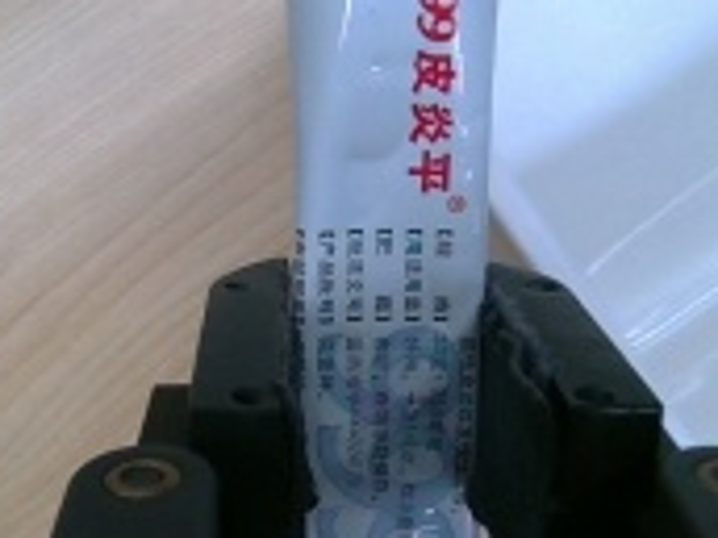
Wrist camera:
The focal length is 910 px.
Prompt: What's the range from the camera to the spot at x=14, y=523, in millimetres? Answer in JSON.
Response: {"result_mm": 274}

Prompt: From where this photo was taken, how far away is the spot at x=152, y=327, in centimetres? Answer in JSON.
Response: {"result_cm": 27.3}

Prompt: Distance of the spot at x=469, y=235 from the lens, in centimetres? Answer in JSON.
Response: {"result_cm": 9.9}

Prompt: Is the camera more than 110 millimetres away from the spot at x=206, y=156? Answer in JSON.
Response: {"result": true}

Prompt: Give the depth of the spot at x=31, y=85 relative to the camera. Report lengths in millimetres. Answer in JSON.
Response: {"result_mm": 264}

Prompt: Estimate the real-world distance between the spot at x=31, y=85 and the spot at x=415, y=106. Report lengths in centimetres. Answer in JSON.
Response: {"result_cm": 20.1}

